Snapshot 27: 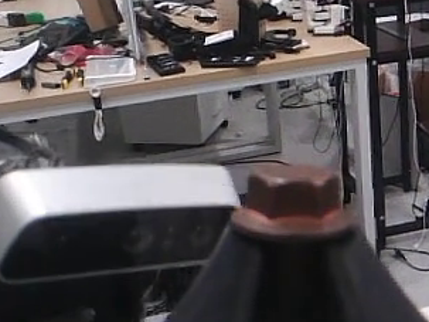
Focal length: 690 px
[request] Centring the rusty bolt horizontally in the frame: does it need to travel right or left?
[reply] left
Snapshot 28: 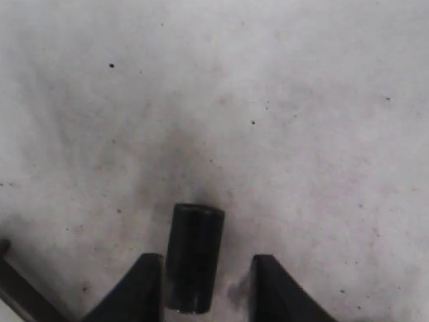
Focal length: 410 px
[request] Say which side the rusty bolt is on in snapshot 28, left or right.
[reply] left
